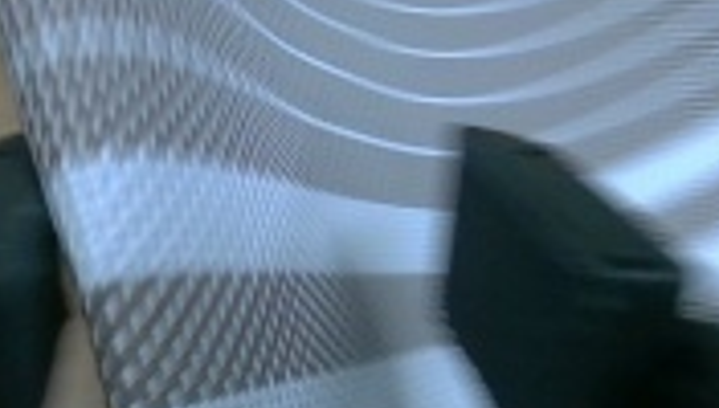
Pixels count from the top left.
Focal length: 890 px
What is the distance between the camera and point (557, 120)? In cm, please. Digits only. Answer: 23.6
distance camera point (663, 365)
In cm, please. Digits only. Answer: 8.9
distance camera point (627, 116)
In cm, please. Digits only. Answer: 24.3
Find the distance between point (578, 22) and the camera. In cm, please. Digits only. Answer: 26.0
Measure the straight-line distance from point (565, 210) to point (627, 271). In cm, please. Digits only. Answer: 1.3
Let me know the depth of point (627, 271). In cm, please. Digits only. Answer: 8.6
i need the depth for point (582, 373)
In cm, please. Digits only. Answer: 8.8
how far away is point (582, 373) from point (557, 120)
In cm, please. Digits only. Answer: 15.6
